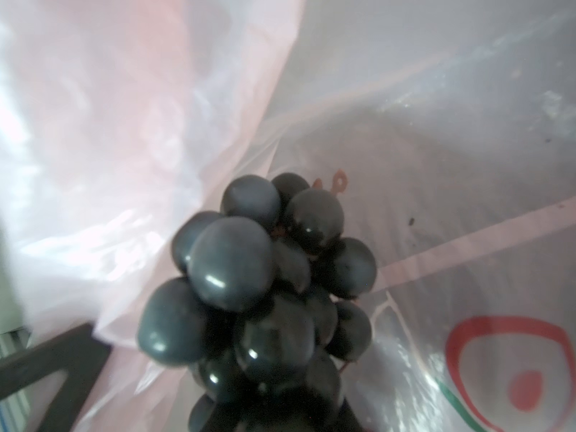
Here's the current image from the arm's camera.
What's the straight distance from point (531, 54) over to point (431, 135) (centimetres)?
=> About 4.6 centimetres.
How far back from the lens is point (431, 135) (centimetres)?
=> The depth is 12.2 centimetres.
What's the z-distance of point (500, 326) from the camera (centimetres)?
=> Around 10.5 centimetres.
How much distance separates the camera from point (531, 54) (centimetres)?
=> It's 10.7 centimetres away.
